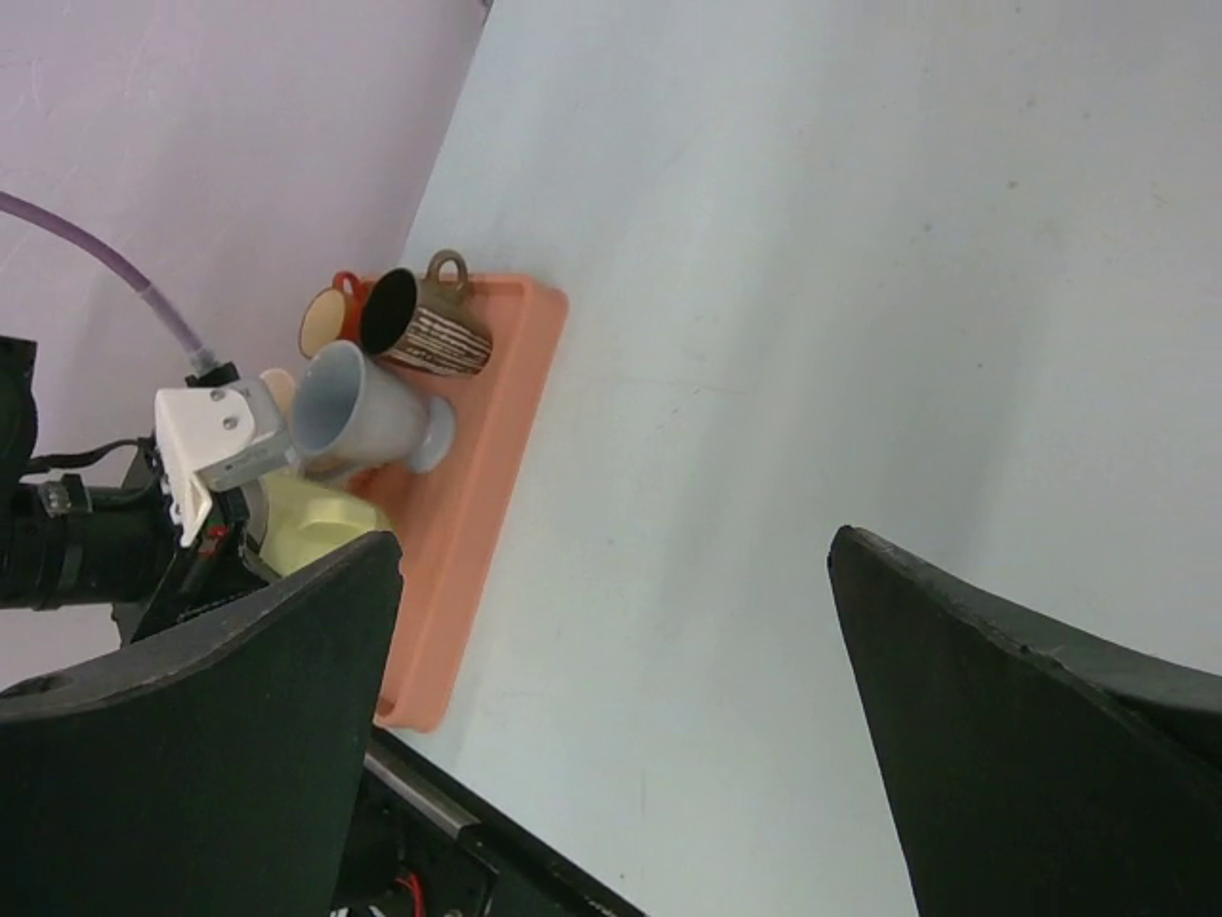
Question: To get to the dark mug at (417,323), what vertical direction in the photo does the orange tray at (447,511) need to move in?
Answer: up

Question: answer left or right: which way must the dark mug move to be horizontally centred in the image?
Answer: right

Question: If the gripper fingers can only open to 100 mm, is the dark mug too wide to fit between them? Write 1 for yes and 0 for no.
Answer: 0

